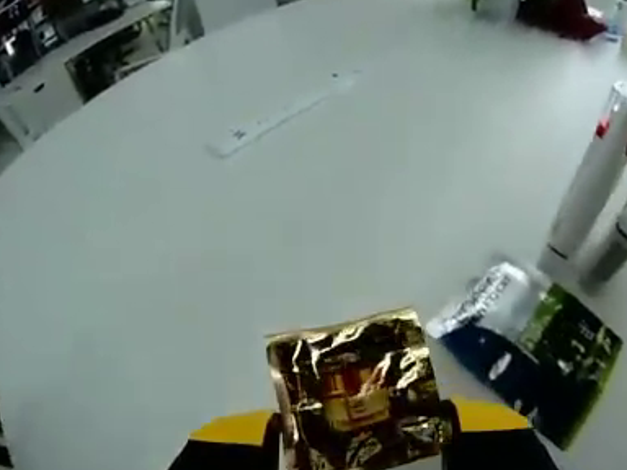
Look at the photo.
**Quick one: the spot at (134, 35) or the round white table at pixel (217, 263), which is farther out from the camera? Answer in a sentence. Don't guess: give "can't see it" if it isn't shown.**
Comparing the round white table at pixel (217, 263) with the spot at (134, 35), the object at greater depth is the spot at (134, 35).

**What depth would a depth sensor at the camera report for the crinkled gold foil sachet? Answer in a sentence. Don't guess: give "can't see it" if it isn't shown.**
By my estimate, the crinkled gold foil sachet is 4.4 inches from the camera.

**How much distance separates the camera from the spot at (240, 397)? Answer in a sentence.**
In camera coordinates, the spot at (240, 397) has a depth of 9.6 inches.

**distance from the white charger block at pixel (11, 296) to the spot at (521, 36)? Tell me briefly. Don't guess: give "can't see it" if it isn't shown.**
can't see it

